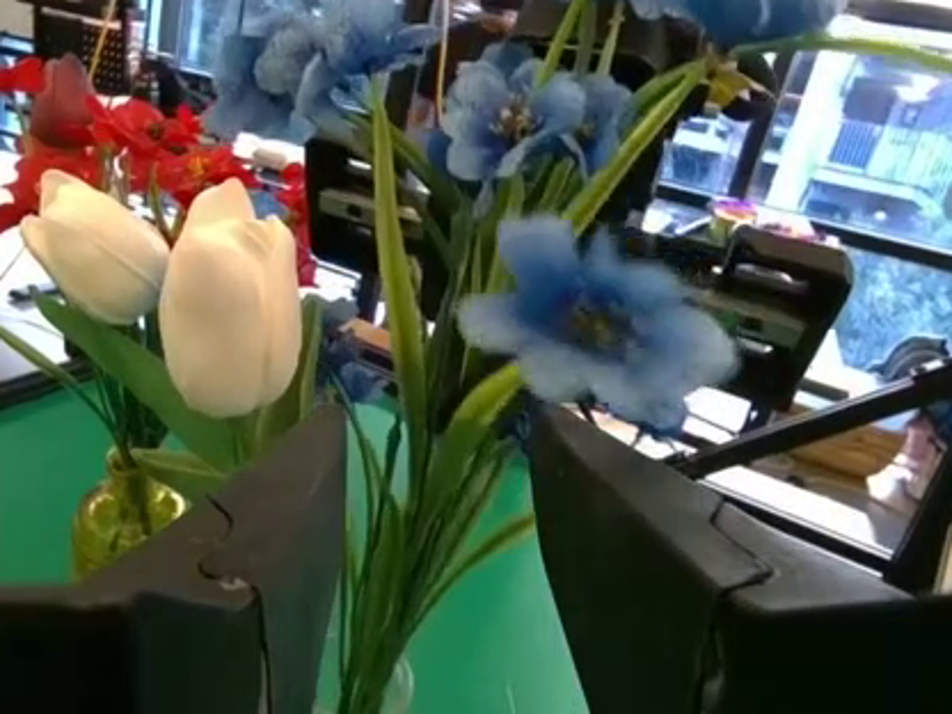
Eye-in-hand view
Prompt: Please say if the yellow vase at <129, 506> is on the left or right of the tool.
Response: Left.

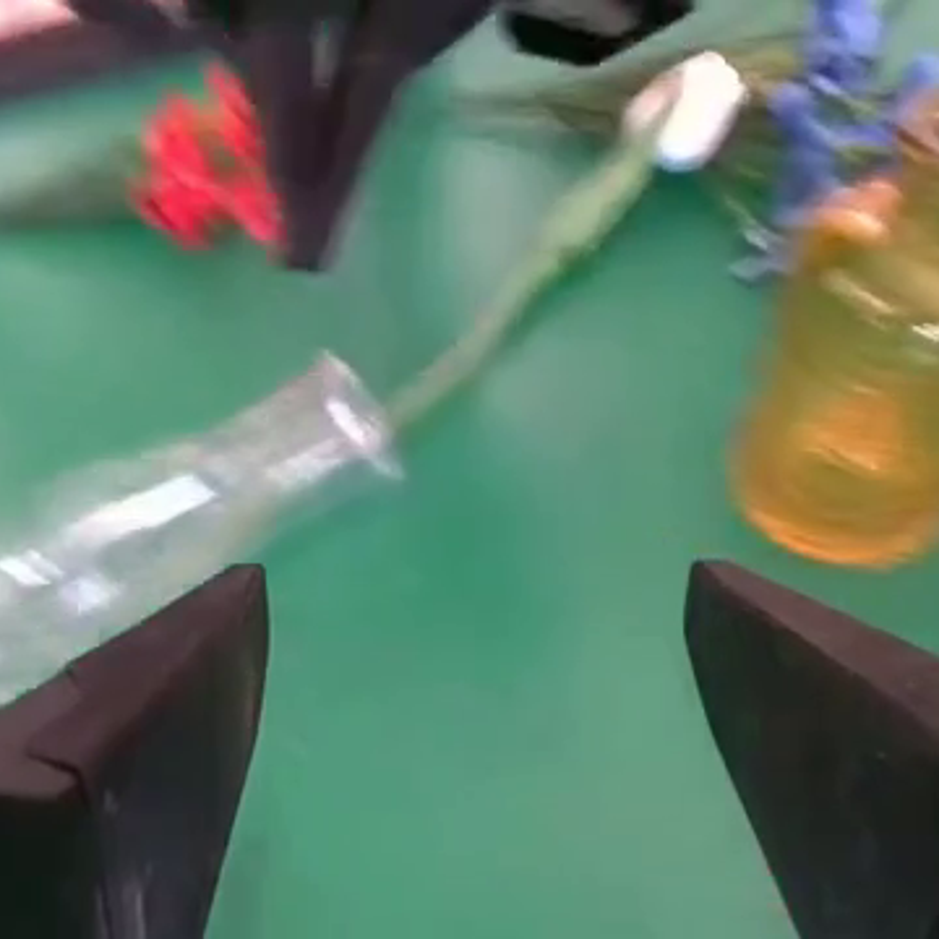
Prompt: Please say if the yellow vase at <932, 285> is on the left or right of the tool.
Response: Right.

